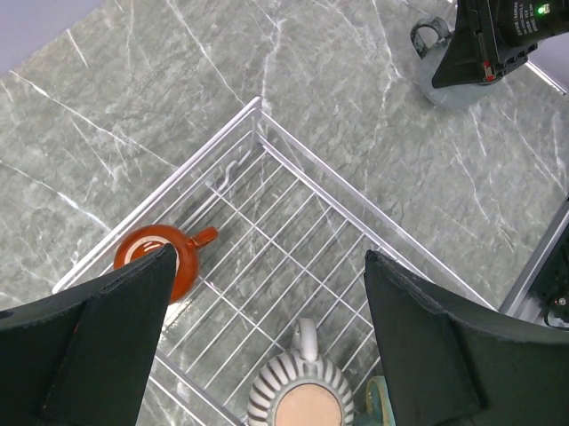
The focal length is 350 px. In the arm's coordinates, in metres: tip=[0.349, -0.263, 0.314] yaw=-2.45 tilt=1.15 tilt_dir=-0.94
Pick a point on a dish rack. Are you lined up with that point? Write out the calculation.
Dish rack: pixel (297, 228)
Going straight down, the gripper lands at: (246, 290)
Offset right in the image ≈ 0.064 m
Offset up in the image ≈ 0.082 m
Image right, in the arm's axes = (cos(yaw), sin(yaw)) = (cos(-2.45), sin(-2.45)) = (-0.770, -0.638)
Image up, in the arm's axes = (-sin(yaw), cos(yaw)) = (0.638, -0.770)
Move = offset right × image right + offset up × image up = 0.064 × (-0.770, -0.638) + 0.082 × (0.638, -0.770) = (0.003, -0.104) m
Goal = tip + move = (0.349, -0.263) + (0.003, -0.104) = (0.352, -0.367) m
Distance to move = √(0.003² + (-0.104)²) = 0.104 m
Lined up (within 0.02 m)? 0.104 ≥ 0.02, so no
